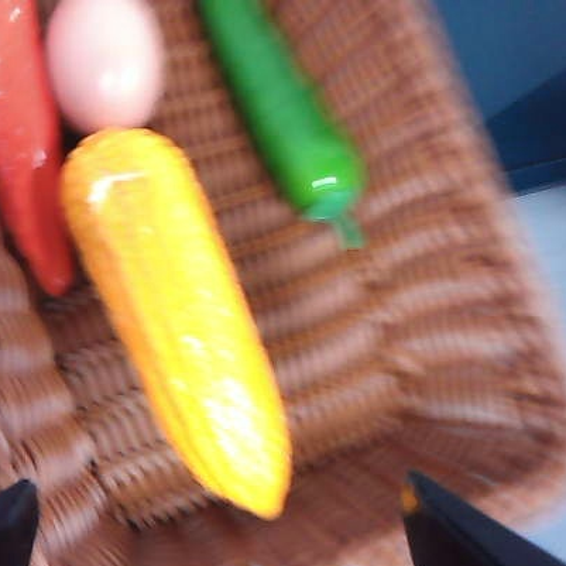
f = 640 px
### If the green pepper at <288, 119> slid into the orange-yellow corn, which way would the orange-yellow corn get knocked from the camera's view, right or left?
left

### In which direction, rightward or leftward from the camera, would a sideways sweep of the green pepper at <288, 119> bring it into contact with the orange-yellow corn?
leftward

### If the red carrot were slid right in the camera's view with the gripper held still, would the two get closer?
yes

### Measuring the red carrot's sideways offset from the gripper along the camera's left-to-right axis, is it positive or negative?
negative

